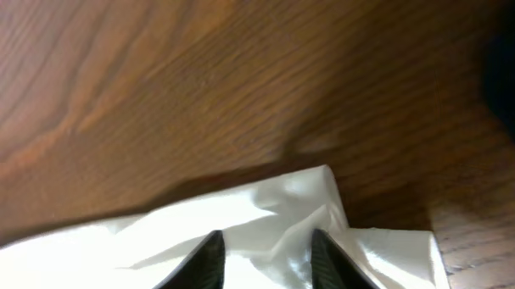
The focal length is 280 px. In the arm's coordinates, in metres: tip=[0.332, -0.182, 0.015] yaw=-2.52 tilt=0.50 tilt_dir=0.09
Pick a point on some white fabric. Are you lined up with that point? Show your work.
White fabric: at (72, 258)
Going straight down, the gripper lands at: (296, 221)
Gap right in the picture ≈ -0.189 m
Gap up in the picture ≈ -0.072 m
Picture right, in the arm's axes = (cos(yaw), sin(yaw)) = (cos(-2.52), sin(-2.52)) = (-0.813, -0.582)
Picture up, in the arm's axes = (-sin(yaw), cos(yaw)) = (0.582, -0.813)
Move = gap right × picture right + gap up × picture up = -0.189 × (-0.813, -0.582) + (-0.072) × (0.582, -0.813) = (0.112, 0.169) m
New position = tip + move = (0.332, -0.182) + (0.112, 0.169) = (0.444, -0.013) m
Distance to move = √(0.112² + 0.169²) = 0.203 m
Lined up (within 0.02 m)? 0.203 ≥ 0.02, so no
